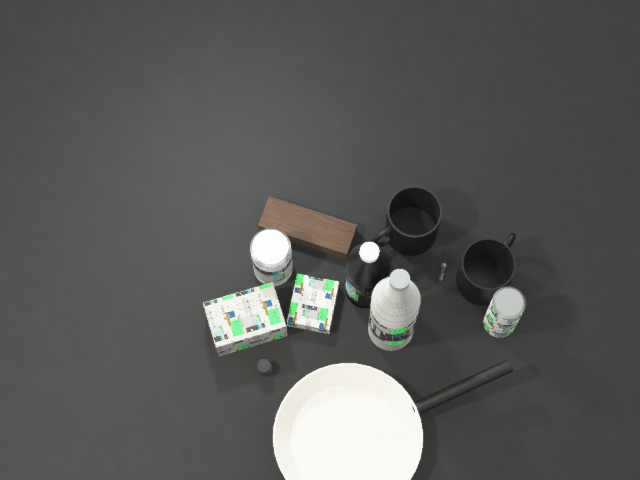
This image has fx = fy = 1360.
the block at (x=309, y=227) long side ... 0.5 ft
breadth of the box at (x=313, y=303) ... 0.2 ft
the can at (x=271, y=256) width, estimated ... 0.2 ft
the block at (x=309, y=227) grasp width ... 0.2 ft
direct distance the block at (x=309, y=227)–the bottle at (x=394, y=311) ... 1.0 ft
